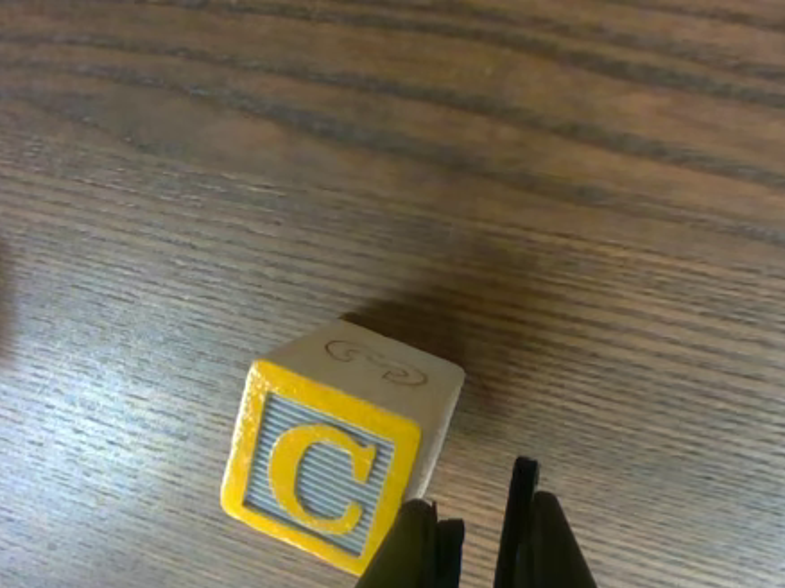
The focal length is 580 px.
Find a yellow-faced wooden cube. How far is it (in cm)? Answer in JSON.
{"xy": [350, 395], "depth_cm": 9.1}
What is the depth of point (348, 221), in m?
0.113
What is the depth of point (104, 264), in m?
0.129
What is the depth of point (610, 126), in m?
0.098
